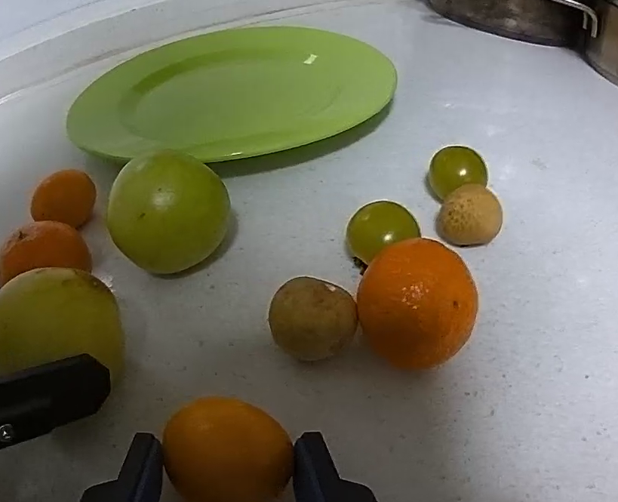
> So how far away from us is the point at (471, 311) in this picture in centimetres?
about 13.8 centimetres
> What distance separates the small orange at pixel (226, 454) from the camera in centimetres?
about 10.1 centimetres
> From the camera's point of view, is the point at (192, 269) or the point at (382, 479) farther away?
the point at (192, 269)
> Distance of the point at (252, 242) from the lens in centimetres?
about 20.2 centimetres
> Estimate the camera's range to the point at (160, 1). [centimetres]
about 42.2 centimetres
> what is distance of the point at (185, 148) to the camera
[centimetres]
about 23.8 centimetres
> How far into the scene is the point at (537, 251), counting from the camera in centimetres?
about 19.5 centimetres
